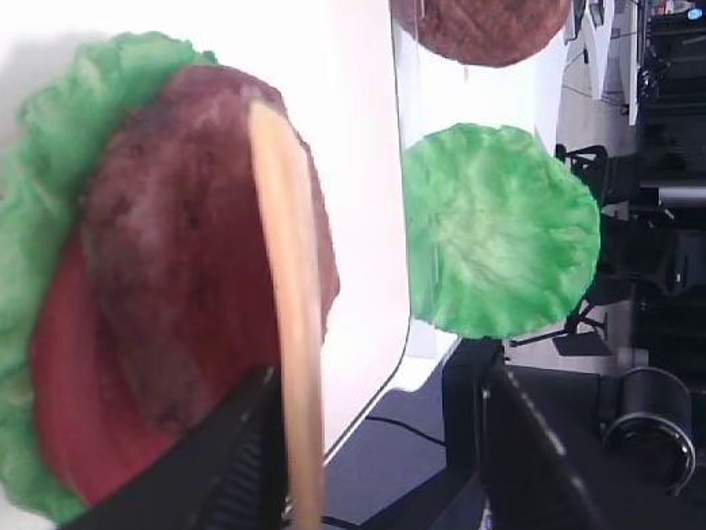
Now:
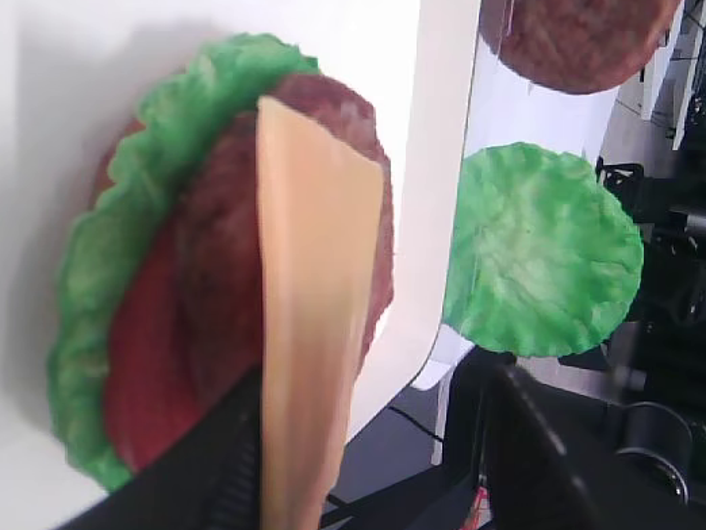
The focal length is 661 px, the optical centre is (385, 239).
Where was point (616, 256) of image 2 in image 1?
[571, 219]
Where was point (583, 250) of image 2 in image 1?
[539, 219]
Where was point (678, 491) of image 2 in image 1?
[684, 450]
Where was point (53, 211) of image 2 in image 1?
out of view
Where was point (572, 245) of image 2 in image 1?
[528, 216]
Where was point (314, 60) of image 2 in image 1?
[210, 53]
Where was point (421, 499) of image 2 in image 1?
[433, 505]
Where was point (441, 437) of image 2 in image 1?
[442, 440]
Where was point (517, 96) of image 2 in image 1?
[453, 84]
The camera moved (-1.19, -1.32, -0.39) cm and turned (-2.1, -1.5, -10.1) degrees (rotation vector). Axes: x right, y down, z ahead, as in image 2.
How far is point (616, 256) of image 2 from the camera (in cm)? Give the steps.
Match in image 1: (571, 219)
Lens distortion: small
With the camera's turn undone = (571, 219) rotated by (2.1, 1.5, 10.1) degrees = (593, 229)
Parallax in y = 229 - 256 = -27 px
Pixels from centre = 229 - 239 = -10 px
Depth = (focal length * move down - pixels from centre * move ahead) / parallax = (661 * (-1.32) - (-10) * (-0.39)) / (-27) = (-872.52 - 3.9) / (-27) = -876.42 / (-27) = 32.5 cm
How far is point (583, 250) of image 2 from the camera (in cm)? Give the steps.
Match in image 1: (539, 219)
Lens distortion: small
With the camera's turn undone = (539, 219) rotated by (2.1, 1.5, 10.1) degrees = (561, 224)
Parallax in y = 224 - 250 = -26 px
Pixels from centre = 224 - 239 = -15 px
Depth = (focal length * move down - pixels from centre * move ahead) / parallax = (661 * (-1.32) - (-15) * (-0.39)) / (-26) = (-872.52 - 5.85) / (-26) = -878.37 / (-26) = 33.8 cm
